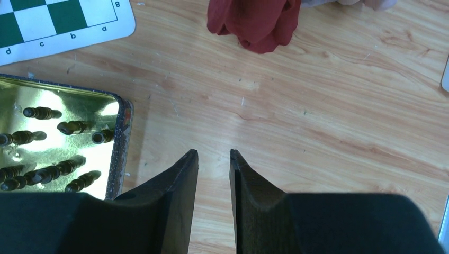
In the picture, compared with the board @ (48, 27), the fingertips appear lower.
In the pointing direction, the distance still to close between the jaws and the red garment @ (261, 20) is 11 centimetres.
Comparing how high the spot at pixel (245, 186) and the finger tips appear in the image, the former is lower.
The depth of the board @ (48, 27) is 27 centimetres.
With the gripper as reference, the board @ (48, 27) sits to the left.
